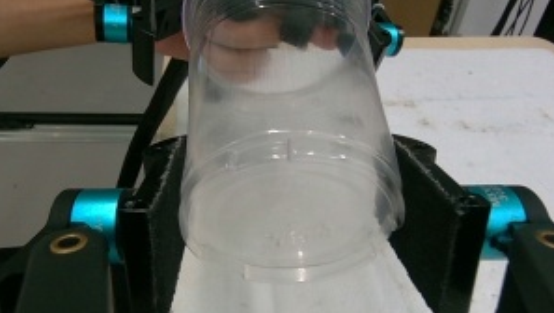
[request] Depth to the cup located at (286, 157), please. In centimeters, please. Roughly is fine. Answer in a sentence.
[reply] Looking through the camera, the cup located at (286, 157) is about 8 cm away.
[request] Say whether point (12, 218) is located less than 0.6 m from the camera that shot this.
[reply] no
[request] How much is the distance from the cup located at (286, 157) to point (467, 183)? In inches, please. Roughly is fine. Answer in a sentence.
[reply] Measured in 3D, the distance from the cup located at (286, 157) to point (467, 183) is 12 in.
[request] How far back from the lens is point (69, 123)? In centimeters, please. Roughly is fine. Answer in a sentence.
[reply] From where the picture was taken, point (69, 123) is about 124 cm away.
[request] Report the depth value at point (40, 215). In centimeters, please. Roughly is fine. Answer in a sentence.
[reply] In camera coordinates, point (40, 215) has a depth of 100 cm.
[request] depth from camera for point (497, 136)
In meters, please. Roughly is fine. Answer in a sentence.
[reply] The camera is separated from point (497, 136) by 0.40 m.
